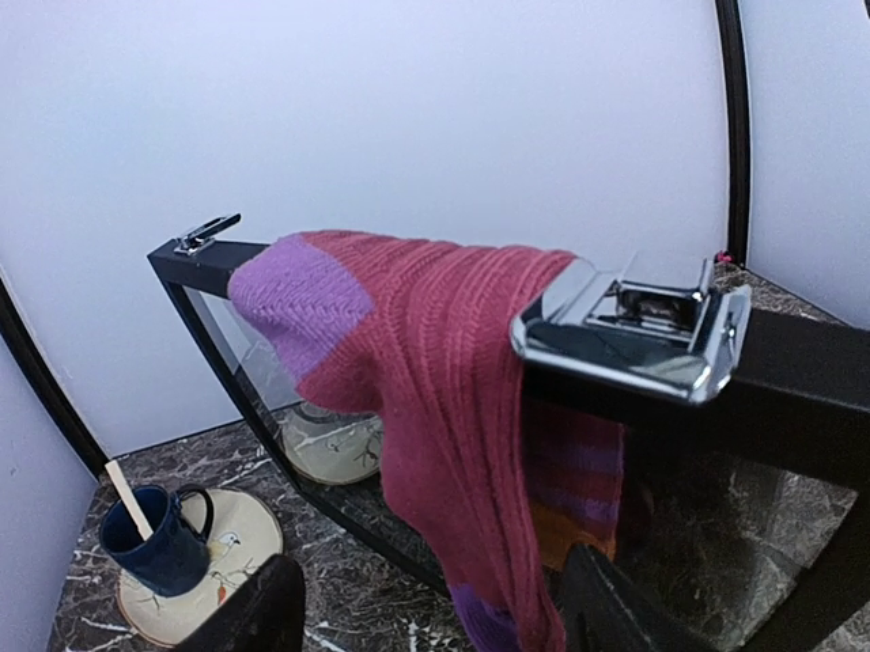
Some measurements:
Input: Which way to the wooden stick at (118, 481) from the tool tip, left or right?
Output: Looks like left.
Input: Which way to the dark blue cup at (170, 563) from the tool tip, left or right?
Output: Looks like left.
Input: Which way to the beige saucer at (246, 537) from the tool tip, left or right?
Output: Looks like left.
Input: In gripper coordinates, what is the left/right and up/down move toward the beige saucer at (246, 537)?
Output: Move the gripper 7.2 inches left and 11.2 inches down.
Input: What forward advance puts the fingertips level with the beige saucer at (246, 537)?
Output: Still 9.4 inches.
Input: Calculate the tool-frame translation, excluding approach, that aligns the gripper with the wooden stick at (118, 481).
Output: In the gripper frame, pointing the fingers straight at the wooden stick at (118, 481) calls for a shift of 12.2 inches left and 8.5 inches down.
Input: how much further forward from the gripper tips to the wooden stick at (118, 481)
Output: It's 9.0 inches.
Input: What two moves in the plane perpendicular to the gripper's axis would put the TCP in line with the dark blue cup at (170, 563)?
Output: Move 9.3 inches left and 10.1 inches down.
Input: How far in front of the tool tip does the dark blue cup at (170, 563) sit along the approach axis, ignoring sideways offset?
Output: Looks like 6.7 inches.
